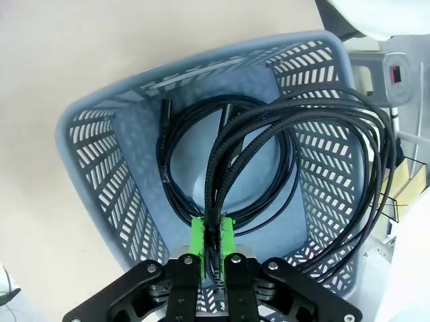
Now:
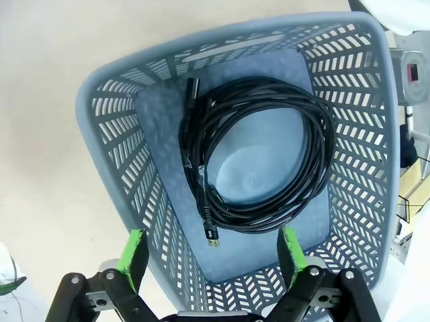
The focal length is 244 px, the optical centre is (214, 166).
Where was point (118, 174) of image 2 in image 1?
[95, 194]
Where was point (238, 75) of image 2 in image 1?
[209, 93]
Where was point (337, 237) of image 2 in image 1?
[315, 243]
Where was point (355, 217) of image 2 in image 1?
[328, 223]
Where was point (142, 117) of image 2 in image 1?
[120, 136]
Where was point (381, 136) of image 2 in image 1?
[346, 147]
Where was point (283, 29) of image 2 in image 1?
[241, 54]
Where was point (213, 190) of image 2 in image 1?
[191, 203]
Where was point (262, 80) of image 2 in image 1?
[231, 97]
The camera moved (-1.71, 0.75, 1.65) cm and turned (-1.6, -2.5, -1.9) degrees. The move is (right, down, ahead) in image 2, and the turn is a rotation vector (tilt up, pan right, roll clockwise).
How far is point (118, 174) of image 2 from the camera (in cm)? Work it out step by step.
Match in image 1: (95, 194)
Lens distortion: too large to triangulate
Depth by eye ≈ 14.7 cm
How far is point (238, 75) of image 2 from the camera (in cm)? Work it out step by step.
Match in image 1: (209, 93)
Lens distortion: too large to triangulate
Depth by eye ≈ 24.6 cm
